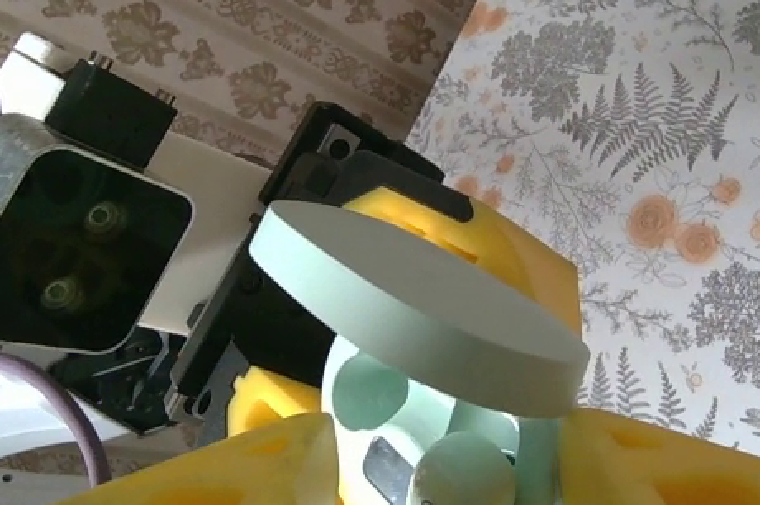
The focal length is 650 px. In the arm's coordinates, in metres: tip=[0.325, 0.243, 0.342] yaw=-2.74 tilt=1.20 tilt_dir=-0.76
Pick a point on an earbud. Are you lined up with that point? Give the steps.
Earbud: pixel (461, 500)
Going straight down, the gripper lands at: (449, 439)
Offset right in the picture ≈ 0.002 m
Offset up in the picture ≈ -0.008 m
Picture right, in the arm's axes = (cos(yaw), sin(yaw)) = (cos(-2.74), sin(-2.74)) = (-0.920, -0.391)
Picture up, in the arm's axes = (-sin(yaw), cos(yaw)) = (0.391, -0.920)
Move = offset right × picture right + offset up × picture up = 0.002 × (-0.920, -0.391) + (-0.008) × (0.391, -0.920) = (-0.005, 0.007) m
Target = tip + move = (0.325, 0.243) + (-0.005, 0.007) = (0.320, 0.250) m
Length of the move = √((-0.005)² + 0.007²) = 0.009 m
Lined up (within 0.02 m)? 0.009 < 0.02, so yes
